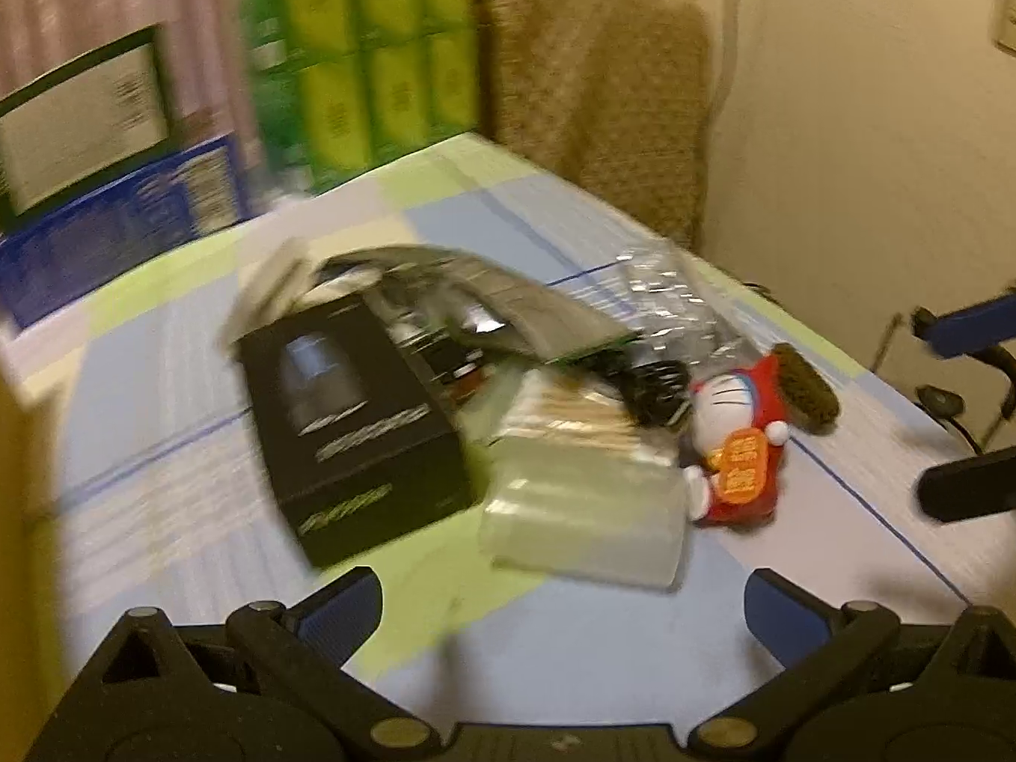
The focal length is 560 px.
The toy at pixel column 738, row 418, length end to end? Measure in cm. Digits only. Answer: 6.7
Let me know the depth of the black FLYCO box at pixel column 360, row 444. Measure in cm. Digits only. Answer: 20.5
What's the camera depth reading for the toy at pixel column 738, row 418? Measure in cm. Digits only. Answer: 22.2
